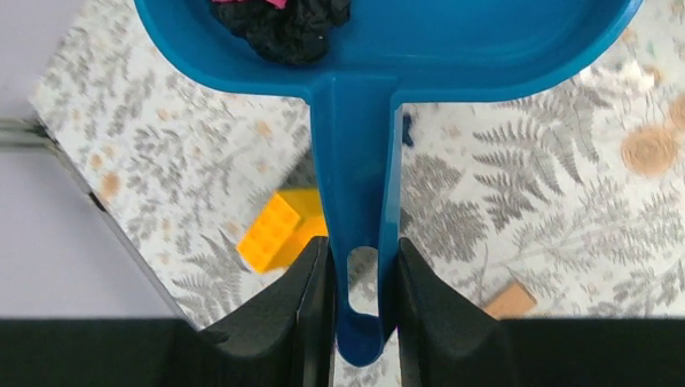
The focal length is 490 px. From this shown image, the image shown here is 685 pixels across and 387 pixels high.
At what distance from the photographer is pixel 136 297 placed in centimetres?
64.0

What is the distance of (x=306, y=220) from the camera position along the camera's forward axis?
1.333ft

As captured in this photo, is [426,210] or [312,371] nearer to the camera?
[312,371]

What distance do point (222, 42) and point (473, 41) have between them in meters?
0.066

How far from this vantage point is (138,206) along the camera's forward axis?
617mm

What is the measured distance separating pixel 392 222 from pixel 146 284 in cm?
59.7

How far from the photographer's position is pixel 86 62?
64.1cm

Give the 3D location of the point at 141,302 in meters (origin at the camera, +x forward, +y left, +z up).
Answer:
(0.637, 0.252, -0.137)

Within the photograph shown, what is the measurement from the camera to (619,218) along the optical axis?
38.8 cm

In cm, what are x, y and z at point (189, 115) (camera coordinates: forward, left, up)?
(57.4, 17.5, 9.0)

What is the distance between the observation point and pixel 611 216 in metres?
0.390

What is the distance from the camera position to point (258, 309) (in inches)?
3.48

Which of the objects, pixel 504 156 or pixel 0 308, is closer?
pixel 504 156

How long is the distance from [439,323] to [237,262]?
1.632 ft

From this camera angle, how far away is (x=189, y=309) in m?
0.591

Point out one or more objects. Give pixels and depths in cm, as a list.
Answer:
- pan (423, 2): 12.2 cm

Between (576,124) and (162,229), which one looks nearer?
(576,124)

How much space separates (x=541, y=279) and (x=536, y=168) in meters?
0.096
